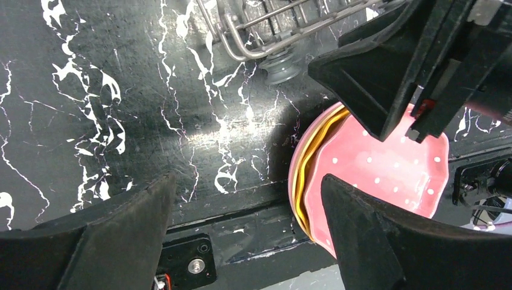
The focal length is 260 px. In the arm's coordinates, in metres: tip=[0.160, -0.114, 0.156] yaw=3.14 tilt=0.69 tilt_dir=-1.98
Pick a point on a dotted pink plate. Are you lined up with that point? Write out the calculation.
Dotted pink plate: at (395, 168)
Spot straight below the gripper: (207, 131)
Error right in the picture ≈ 0.217 m
Error up in the picture ≈ -0.049 m
Picture right, in the arm's axes = (cos(yaw), sin(yaw)) = (cos(3.14), sin(3.14)) = (-1.000, 0.002)
Picture up, in the arm's axes = (-sin(yaw), cos(yaw)) = (-0.002, -1.000)
Move = error right * picture right + error up * picture up = 0.217 * (-1.000, 0.002) + (-0.049) * (-0.002, -1.000) = (-0.217, 0.049) m
New position = tip + move = (0.160, -0.114) + (-0.217, 0.049) = (-0.057, -0.065) m
Length of the move = sqrt((-0.217)^2 + 0.049^2) = 0.222 m
Lined up (within 0.02 m)? 0.222 >= 0.02, so no
